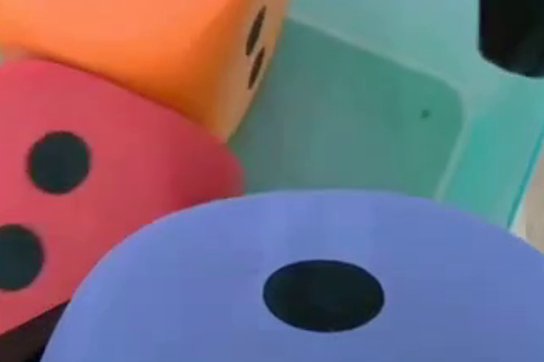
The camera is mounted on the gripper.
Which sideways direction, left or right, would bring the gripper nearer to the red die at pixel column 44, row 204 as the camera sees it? Left.
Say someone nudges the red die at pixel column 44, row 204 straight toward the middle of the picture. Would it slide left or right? Right.
